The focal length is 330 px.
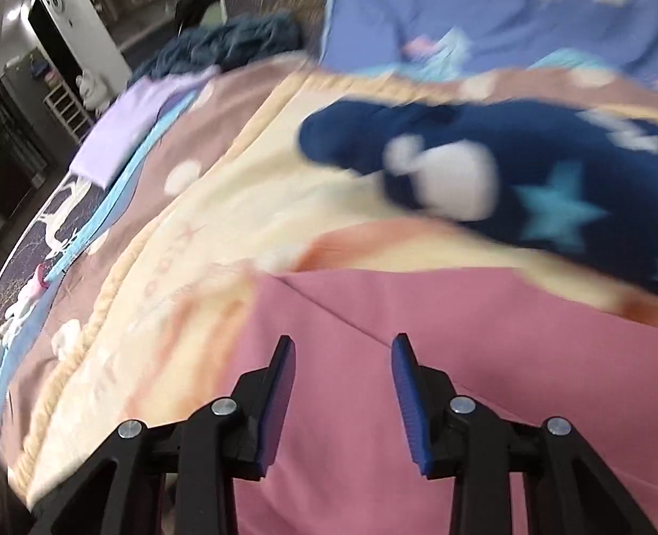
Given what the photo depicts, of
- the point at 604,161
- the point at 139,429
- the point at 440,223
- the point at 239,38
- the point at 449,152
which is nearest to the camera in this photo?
the point at 139,429

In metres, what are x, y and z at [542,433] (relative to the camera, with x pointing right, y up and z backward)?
(0.053, -0.042, -0.061)

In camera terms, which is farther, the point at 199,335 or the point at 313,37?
the point at 313,37

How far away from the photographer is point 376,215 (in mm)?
263

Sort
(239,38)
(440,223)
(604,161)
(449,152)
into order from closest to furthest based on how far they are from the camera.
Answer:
1. (604,161)
2. (449,152)
3. (440,223)
4. (239,38)

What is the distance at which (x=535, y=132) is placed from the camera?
0.16 meters

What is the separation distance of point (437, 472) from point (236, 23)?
107.6 cm

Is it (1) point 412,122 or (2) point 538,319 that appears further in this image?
(1) point 412,122

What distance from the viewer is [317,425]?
163 mm

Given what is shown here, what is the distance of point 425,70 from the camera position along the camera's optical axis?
0.56 metres

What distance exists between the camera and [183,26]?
92.4 cm

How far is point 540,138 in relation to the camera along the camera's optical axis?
16.0cm

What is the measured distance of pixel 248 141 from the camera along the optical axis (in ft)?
1.46

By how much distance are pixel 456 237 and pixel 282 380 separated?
0.579 ft

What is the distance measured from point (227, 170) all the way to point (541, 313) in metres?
0.38

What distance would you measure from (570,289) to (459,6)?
71.7 cm

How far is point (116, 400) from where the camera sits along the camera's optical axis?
23.7 centimetres

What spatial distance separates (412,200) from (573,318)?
0.484ft

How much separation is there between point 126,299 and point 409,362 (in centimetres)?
34.4

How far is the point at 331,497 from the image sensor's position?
13.9 centimetres

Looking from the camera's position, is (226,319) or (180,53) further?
(180,53)

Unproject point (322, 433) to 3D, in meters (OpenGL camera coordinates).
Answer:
(-0.005, -0.089, -0.160)

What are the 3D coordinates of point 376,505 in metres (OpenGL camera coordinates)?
(0.022, -0.120, -0.130)
